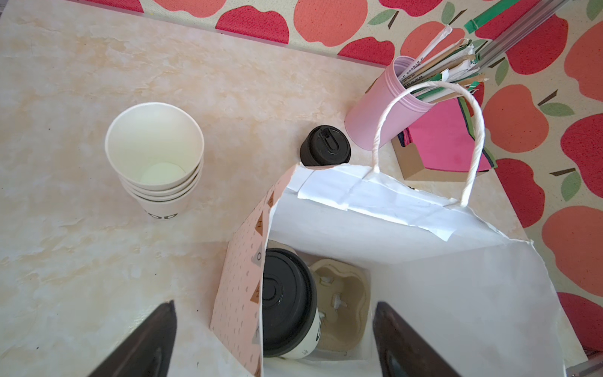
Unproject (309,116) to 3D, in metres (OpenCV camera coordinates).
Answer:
(0.015, -0.146, 0.541)

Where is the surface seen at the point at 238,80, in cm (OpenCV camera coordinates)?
(-13.2, -21.0, 49.7)

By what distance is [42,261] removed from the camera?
0.278m

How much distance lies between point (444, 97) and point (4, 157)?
25.35 inches

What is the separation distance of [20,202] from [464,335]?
0.515 metres

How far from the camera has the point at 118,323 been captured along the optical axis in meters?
0.293

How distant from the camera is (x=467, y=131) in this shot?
0.664m

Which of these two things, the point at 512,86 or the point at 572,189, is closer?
the point at 572,189

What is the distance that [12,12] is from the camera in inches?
13.99

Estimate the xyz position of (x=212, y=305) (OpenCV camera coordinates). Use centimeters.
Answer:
(-12.3, 14.9, 34.4)

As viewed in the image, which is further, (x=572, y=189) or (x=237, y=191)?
(x=572, y=189)

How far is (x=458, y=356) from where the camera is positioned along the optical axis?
256mm

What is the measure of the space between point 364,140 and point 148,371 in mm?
513

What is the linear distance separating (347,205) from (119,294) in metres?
0.305

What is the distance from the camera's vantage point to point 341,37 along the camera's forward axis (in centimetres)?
64.3

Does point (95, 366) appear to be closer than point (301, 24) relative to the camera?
Yes

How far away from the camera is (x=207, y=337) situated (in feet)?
1.077

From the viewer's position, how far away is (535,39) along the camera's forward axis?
72.8 centimetres

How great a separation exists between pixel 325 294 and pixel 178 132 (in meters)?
0.304

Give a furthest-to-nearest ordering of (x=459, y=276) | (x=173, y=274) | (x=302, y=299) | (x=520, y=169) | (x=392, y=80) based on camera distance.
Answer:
(x=520, y=169) > (x=392, y=80) > (x=173, y=274) > (x=459, y=276) > (x=302, y=299)

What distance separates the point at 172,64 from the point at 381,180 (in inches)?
18.41

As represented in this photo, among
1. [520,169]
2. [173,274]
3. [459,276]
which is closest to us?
[459,276]

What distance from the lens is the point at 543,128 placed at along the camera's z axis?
28.32 inches
